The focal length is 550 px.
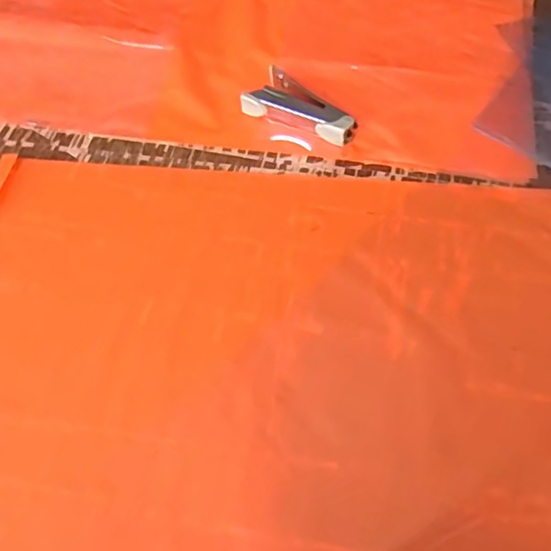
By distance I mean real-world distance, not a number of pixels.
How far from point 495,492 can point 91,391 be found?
22.8cm

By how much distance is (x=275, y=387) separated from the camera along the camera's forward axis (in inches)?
12.63

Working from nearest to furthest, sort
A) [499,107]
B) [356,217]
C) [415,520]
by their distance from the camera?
[415,520], [356,217], [499,107]

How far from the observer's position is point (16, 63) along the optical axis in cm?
48.7

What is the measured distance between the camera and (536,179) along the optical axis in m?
0.403

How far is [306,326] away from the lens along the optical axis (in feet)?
1.118

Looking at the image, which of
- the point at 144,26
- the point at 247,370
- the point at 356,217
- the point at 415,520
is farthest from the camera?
the point at 144,26

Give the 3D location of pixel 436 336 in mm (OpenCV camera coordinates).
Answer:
(98, 37, 335)

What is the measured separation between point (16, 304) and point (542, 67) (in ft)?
1.486

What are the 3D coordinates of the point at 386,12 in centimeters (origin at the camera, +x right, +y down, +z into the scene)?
(10.3, -24.2, 50.9)

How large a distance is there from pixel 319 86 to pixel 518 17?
0.208 meters

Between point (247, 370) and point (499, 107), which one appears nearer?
point (247, 370)

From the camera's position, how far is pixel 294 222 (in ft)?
1.271

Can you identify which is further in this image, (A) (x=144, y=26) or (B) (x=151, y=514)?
(A) (x=144, y=26)

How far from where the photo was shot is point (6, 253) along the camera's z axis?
375 millimetres

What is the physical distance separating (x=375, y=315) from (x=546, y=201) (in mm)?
158

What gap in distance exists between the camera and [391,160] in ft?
1.370

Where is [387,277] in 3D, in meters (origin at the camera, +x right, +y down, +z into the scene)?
(0.073, 0.001, 0.360)

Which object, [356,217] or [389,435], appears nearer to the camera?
[389,435]

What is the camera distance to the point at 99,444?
0.304 meters

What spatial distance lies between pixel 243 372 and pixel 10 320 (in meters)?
0.153

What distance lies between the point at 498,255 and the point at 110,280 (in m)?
0.257

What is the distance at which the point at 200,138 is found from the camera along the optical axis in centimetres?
44.2
